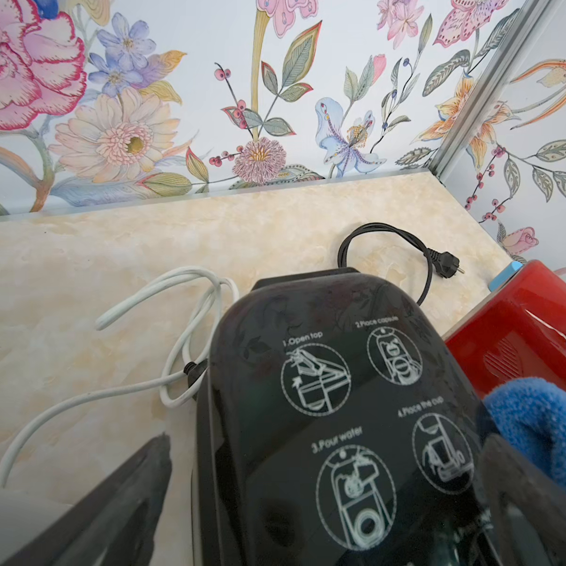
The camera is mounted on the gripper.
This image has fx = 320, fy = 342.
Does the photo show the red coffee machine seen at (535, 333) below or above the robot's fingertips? In the photo, the red coffee machine seen at (535, 333) is above the robot's fingertips.
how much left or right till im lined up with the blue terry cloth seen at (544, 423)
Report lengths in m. Roughly 0.08 metres right for the blue terry cloth seen at (544, 423).
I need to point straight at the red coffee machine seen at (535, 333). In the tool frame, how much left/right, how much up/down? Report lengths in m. The in-plane displacement from the gripper axis to the red coffee machine seen at (535, 333) amounts to 0.16 metres right and 0.06 metres down.
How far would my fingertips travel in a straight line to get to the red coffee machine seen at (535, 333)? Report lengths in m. approx 0.22 metres
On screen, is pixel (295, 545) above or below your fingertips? Pixel (295, 545) appears below the fingertips in the camera image.
